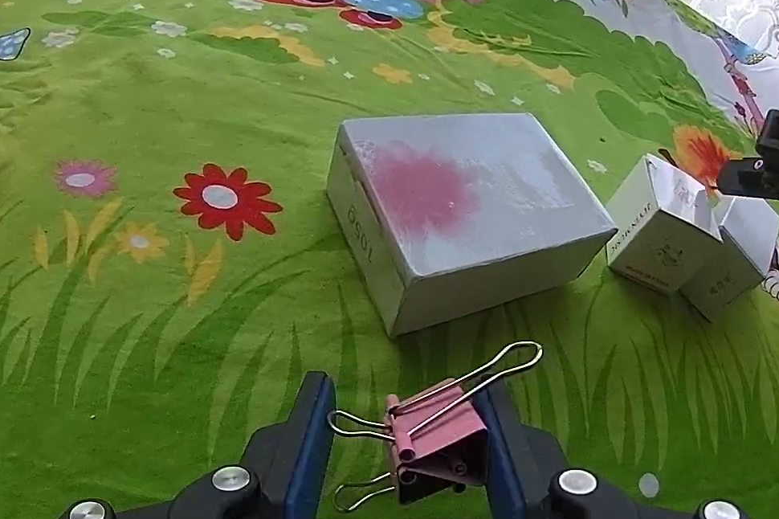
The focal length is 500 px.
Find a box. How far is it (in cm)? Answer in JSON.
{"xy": [460, 213], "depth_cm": 15.3}
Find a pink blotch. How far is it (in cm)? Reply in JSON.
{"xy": [425, 195], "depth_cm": 15.3}
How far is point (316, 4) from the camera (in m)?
0.277
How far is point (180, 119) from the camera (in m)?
0.188
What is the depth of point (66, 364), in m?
0.120
